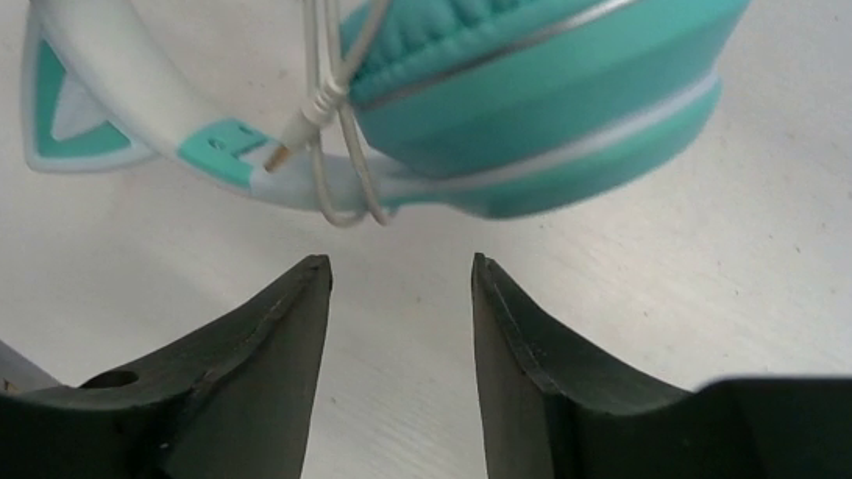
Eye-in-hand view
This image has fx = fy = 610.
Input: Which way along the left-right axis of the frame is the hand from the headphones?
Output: Left.
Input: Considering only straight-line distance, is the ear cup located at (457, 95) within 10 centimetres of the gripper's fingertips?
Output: Yes.
